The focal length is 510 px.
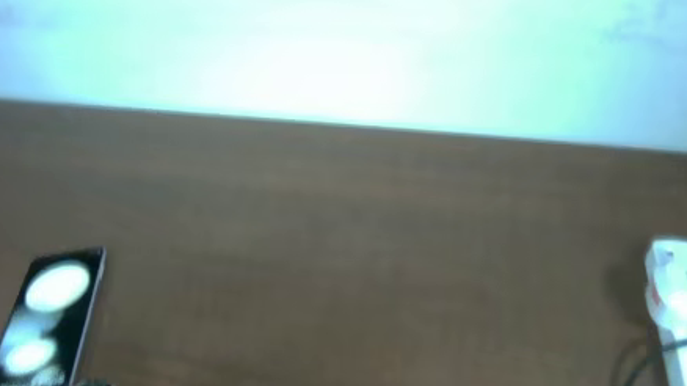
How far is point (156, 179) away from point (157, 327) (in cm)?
22.5

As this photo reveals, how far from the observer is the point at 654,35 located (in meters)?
0.521

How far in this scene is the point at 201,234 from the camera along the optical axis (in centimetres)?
53.0

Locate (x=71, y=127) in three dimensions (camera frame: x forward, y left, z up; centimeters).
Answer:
(72.4, 37.6, 8.9)

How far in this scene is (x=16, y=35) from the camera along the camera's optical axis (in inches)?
28.73

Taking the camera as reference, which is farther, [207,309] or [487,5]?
[487,5]

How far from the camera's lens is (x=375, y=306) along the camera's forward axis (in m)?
0.438

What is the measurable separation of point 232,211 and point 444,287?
0.802 ft

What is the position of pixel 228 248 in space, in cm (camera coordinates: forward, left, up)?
(51.0, 11.4, -5.6)

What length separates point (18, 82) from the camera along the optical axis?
0.784 metres

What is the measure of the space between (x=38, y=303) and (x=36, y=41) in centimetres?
43.1

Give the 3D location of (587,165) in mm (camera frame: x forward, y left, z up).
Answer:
(575, -281, 31)

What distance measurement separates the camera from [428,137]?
0.642 m

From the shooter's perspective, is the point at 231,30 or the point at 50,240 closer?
the point at 50,240

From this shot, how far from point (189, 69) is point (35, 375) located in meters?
0.424

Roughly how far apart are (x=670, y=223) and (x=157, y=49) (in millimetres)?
639

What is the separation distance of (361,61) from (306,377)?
384mm

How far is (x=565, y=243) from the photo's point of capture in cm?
48.1

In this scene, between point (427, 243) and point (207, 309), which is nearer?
point (207, 309)

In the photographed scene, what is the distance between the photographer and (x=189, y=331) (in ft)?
1.418

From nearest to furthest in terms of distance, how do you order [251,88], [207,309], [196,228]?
[207,309], [196,228], [251,88]

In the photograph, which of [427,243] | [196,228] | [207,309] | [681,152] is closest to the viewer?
[207,309]

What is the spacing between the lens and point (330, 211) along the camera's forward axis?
0.545 m
